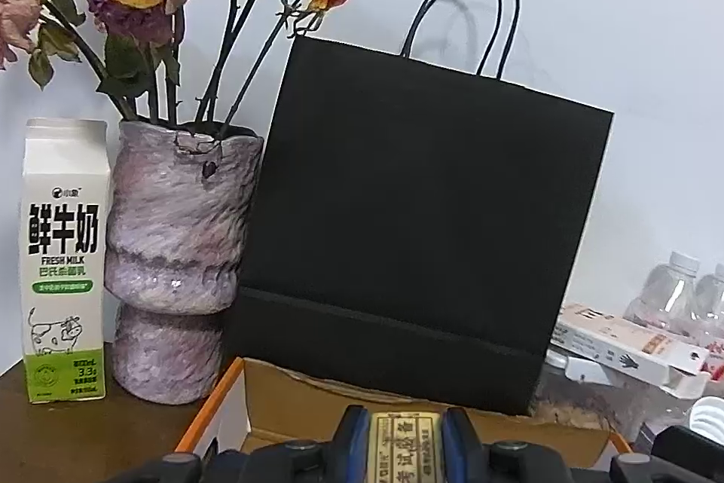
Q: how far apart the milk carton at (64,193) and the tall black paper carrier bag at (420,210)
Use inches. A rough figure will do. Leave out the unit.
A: 11
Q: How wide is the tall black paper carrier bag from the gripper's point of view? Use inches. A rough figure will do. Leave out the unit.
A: 10
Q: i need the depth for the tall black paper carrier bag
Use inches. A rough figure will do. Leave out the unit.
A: 17
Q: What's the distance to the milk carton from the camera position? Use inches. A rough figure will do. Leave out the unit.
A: 14
